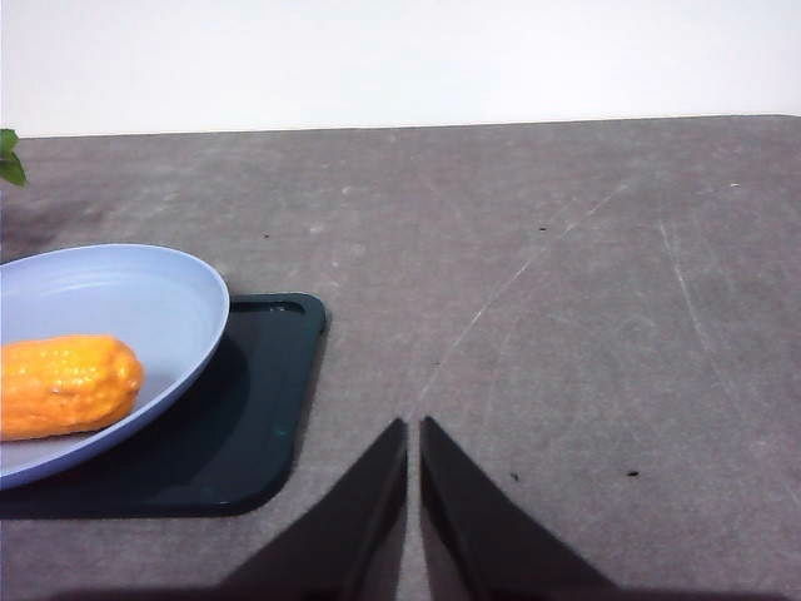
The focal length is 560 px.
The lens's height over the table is 208 millimeters.
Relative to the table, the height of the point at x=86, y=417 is 27 millimeters.
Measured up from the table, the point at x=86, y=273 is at 18 millimeters.
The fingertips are 116 millimeters off the table.
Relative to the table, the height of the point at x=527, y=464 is 0 millimeters.
